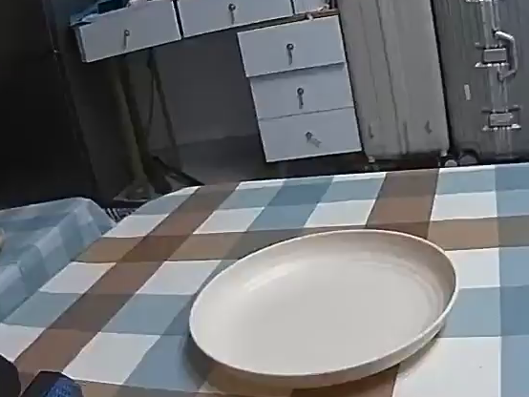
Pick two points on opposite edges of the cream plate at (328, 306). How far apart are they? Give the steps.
Physical size ≈ 19.6 cm
Opposite edges: (191, 335), (455, 282)
Size in the image = sqrt((455 - 191)^2 + (335 - 282)^2) = 269 px
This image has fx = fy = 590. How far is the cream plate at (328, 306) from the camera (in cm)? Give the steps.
Depth = focal length * physical size / size in the image = 590 * 19.6 / 269 = 43.0 cm
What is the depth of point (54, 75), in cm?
202.9
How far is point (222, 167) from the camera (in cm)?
241.5
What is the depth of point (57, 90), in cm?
205.0
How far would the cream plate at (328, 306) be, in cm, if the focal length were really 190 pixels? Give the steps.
Depth = focal length * physical size / size in the image = 190 * 19.6 / 269 = 13.8 cm
